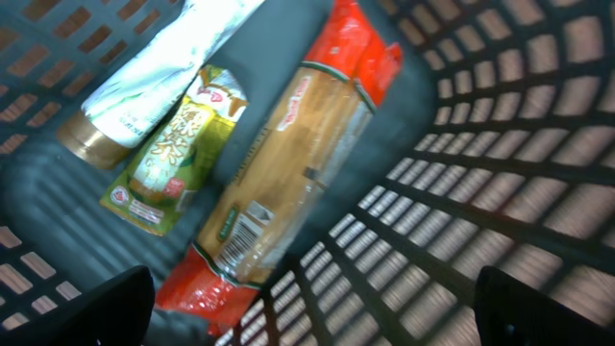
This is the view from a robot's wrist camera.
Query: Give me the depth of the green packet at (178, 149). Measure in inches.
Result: Maybe 9.1in.
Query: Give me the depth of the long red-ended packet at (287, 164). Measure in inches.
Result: Maybe 9.7in.
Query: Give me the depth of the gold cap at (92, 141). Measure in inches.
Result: Maybe 8.9in.
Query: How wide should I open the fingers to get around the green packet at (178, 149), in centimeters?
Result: It measures about 5.2cm.
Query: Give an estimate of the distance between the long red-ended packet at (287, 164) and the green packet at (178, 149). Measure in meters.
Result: Close to 0.083m.
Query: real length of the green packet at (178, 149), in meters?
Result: close to 0.136m
